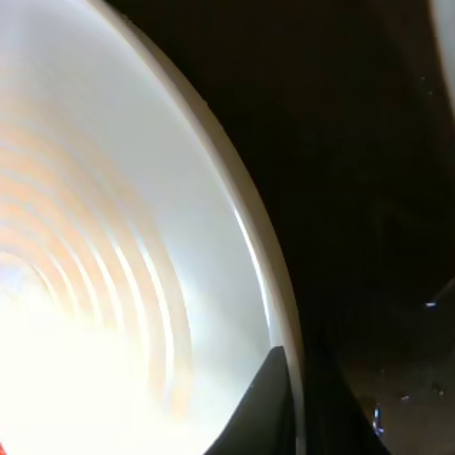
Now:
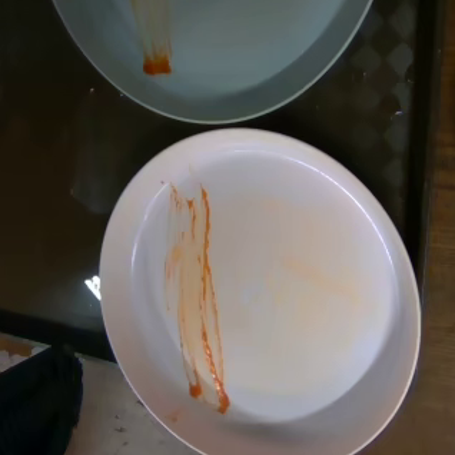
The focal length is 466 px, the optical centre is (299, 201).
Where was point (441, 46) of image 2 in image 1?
out of view
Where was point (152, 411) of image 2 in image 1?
out of view
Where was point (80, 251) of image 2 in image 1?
out of view
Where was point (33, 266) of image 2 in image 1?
out of view
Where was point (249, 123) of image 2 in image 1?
out of view
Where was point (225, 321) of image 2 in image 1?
out of view
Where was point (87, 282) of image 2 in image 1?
out of view
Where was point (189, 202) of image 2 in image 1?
out of view
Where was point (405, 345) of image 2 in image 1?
out of view
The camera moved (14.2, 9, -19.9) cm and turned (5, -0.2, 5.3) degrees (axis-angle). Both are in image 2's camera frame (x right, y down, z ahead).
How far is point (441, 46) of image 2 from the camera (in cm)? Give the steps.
In image 1: out of view, so can't triangulate
Depth by eye ≈ 21.4 cm
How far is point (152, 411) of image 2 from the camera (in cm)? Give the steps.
In image 1: out of view, so can't triangulate
Depth by eye ≈ 27.4 cm
